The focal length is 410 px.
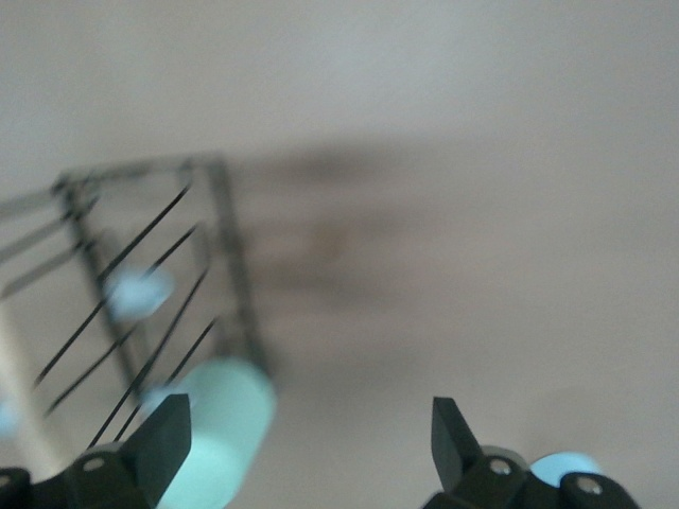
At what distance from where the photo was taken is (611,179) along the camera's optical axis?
32.4 cm

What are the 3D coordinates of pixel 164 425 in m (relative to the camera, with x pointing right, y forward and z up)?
(-0.056, 0.128, -0.053)

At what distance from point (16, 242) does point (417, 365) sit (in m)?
0.373

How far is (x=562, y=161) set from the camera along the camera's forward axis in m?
0.320

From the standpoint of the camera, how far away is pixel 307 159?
32.4cm

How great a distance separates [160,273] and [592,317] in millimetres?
387

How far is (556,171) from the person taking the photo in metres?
0.322

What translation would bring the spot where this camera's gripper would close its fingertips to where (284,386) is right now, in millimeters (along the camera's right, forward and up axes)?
(-45, 236, -67)

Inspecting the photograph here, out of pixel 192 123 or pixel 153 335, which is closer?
pixel 192 123

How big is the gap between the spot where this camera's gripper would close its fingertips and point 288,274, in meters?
0.203

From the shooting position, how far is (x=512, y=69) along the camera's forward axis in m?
0.298

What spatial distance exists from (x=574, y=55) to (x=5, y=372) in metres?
0.573

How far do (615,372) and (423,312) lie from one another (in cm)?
19.7

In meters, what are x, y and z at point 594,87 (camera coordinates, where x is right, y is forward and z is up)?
(0.187, 0.300, 0.125)

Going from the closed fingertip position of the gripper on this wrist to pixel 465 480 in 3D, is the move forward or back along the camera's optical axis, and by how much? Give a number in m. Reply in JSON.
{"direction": "back", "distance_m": 0.063}

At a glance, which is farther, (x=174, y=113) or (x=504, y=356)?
(x=504, y=356)

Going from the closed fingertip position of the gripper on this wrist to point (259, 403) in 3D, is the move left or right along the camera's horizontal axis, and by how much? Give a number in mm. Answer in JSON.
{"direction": "left", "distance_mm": 56}

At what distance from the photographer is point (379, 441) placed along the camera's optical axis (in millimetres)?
421

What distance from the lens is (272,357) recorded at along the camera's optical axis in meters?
0.388

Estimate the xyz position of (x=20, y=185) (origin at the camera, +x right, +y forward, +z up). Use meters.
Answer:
(-0.265, 0.335, 0.059)

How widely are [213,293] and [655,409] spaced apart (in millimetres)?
440

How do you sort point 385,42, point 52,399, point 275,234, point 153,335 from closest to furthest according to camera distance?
point 385,42 < point 275,234 < point 153,335 < point 52,399

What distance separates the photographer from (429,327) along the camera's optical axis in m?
0.374

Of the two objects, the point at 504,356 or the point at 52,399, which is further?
the point at 52,399

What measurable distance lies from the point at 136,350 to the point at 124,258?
0.094 meters

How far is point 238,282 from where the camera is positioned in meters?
0.362

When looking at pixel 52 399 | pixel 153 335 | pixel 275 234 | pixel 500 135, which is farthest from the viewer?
pixel 52 399
